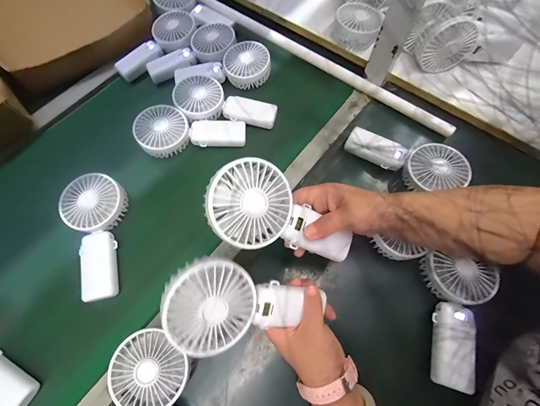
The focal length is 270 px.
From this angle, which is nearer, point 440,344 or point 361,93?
point 440,344

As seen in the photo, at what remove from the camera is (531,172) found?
44.7 centimetres

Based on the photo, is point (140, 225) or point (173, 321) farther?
point (140, 225)

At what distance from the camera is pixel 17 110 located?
454mm

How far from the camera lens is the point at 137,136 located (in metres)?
0.446

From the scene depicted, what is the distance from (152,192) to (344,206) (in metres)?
0.327

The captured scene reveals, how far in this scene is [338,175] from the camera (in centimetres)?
45.4

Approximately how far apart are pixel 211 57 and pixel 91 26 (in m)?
0.367

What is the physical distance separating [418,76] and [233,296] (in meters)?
0.508

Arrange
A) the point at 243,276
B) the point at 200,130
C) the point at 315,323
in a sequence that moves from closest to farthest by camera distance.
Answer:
the point at 243,276 < the point at 315,323 < the point at 200,130

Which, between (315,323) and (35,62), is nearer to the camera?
(315,323)

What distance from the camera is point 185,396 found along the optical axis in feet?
1.119

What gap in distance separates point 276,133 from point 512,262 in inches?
15.20

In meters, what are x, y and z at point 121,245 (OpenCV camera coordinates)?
(-0.231, 0.065, 0.423)

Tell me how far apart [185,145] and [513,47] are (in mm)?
600

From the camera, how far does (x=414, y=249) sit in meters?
0.362

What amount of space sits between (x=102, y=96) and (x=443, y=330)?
2.226ft

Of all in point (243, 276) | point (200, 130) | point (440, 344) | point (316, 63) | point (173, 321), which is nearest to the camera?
point (173, 321)

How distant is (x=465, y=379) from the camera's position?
312 millimetres

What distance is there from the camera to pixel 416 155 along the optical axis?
0.414 metres

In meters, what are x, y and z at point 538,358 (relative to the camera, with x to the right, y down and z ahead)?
(0.236, 0.136, 0.240)

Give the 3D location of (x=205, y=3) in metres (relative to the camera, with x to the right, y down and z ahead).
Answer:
(-0.137, -0.422, 0.577)

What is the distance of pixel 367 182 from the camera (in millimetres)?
453
